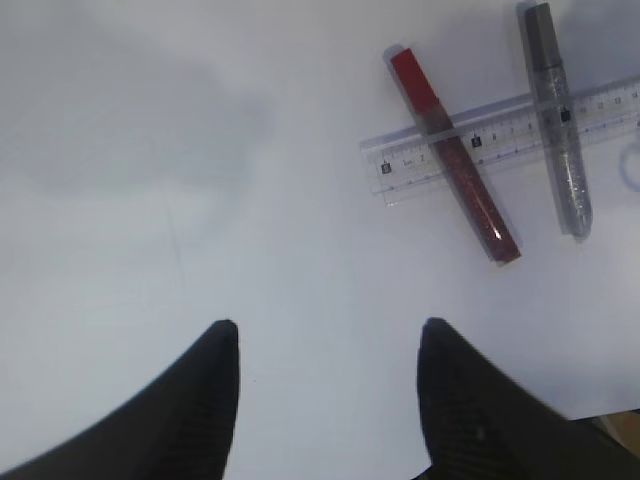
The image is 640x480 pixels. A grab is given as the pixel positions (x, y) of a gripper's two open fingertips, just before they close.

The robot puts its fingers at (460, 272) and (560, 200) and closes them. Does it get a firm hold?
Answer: No

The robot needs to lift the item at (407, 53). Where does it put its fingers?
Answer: [[427, 226], [528, 151]]

